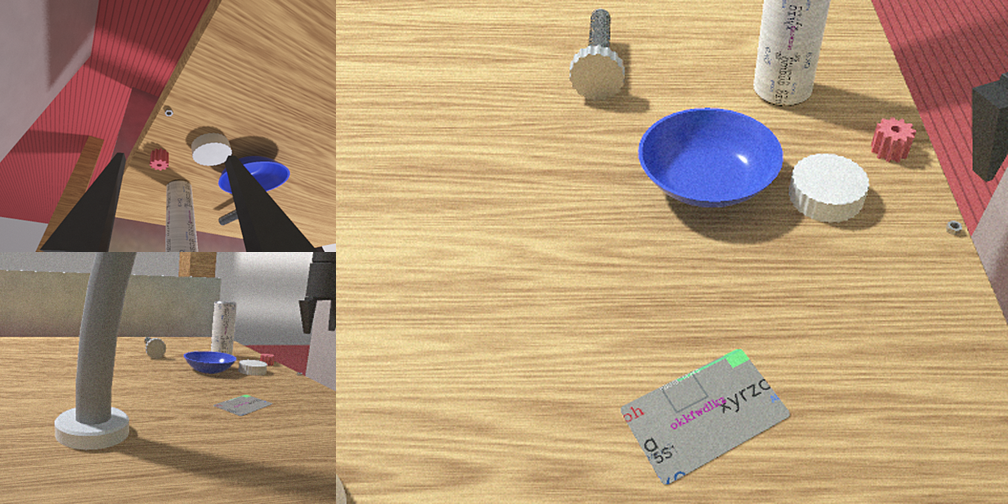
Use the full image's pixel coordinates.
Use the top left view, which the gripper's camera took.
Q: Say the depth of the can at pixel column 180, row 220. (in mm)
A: 290mm
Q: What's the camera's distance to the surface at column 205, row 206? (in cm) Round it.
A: 45cm
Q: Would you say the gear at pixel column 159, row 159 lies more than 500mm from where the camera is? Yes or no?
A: No
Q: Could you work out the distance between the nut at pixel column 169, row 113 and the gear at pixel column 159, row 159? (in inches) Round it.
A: 3in
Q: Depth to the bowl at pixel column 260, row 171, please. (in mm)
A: 314mm
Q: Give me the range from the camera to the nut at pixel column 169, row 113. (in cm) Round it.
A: 22cm
